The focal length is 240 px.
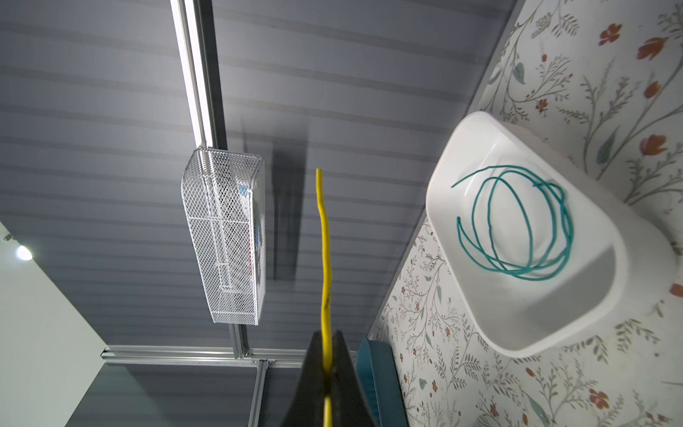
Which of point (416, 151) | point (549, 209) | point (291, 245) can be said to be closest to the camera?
point (549, 209)

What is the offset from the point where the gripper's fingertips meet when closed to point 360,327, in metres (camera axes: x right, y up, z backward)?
(0.118, -0.361, -0.783)

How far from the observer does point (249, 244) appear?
1.393 feet

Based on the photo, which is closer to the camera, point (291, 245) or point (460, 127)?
point (460, 127)

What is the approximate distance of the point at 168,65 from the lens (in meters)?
0.372

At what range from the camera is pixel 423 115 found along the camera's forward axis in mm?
438

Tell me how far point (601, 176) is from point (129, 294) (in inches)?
39.34

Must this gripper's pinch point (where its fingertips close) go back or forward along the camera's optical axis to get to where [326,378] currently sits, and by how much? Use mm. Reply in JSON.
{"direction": "back", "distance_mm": 25}

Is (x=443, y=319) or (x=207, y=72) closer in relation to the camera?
(x=207, y=72)

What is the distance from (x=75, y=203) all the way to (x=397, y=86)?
2.260 feet

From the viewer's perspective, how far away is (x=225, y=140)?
44.9cm

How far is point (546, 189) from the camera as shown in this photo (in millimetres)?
261

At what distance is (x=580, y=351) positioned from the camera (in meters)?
0.223

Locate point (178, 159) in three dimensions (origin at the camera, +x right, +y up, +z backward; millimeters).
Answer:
(-291, 88, -463)

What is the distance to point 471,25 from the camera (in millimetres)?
363

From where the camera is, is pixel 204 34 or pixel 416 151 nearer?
pixel 204 34

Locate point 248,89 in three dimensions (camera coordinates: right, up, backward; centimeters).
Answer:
(-13.5, 18.6, -40.0)

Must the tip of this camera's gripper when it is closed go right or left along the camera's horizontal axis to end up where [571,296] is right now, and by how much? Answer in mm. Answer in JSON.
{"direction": "right", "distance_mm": 234}

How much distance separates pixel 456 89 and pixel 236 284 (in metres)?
0.539

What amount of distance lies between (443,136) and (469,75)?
101 millimetres

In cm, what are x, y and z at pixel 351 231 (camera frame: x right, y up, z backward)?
(5.5, -5.5, -59.8)

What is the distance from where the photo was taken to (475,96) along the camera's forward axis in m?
0.415

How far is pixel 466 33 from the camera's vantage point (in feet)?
1.211

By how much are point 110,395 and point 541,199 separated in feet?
4.079

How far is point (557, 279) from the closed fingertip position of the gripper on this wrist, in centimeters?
27.8

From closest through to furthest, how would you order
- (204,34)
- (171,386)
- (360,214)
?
(204,34) < (360,214) < (171,386)

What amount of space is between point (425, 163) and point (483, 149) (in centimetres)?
16.6
